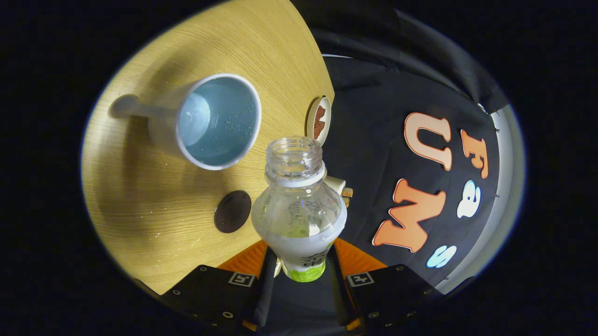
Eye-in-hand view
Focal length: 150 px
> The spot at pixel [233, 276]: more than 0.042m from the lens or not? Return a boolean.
True
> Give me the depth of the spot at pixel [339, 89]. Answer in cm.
Around 73.5cm.
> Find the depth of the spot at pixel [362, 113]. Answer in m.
Around 0.686m.
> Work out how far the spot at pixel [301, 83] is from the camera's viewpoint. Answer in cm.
Around 32.2cm.
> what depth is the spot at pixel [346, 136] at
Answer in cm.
Around 69.7cm.
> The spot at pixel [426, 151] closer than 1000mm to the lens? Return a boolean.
True
